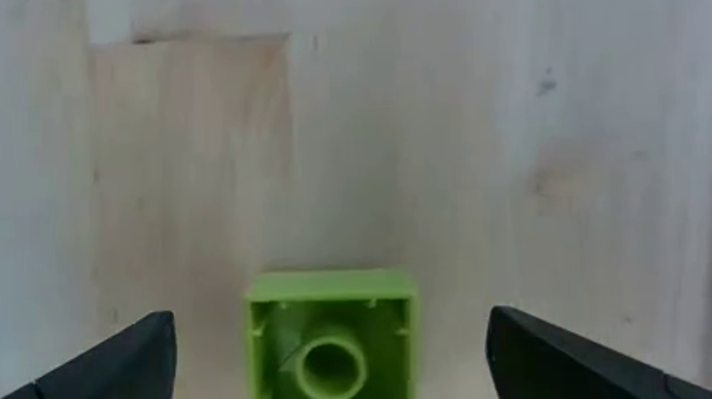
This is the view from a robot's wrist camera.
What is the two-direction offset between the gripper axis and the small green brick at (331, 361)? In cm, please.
Left 0.3 centimeters, down 0.3 centimeters.

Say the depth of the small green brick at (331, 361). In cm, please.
10.8 centimeters.

